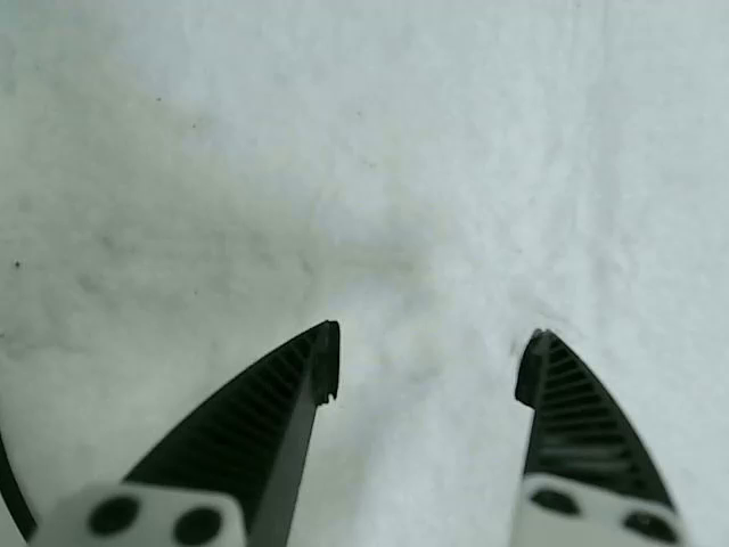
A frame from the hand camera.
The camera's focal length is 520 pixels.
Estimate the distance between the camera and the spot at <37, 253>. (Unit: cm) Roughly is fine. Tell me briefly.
It's about 16 cm away.

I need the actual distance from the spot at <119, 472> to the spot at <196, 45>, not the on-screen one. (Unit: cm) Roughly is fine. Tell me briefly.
Just about 13 cm.

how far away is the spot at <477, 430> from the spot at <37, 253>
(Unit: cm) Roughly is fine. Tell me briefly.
They're about 15 cm apart.

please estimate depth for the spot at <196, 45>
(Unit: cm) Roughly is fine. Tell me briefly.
Looks like 16 cm.

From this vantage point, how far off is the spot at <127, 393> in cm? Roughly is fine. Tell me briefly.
The spot at <127, 393> sits about 16 cm away.

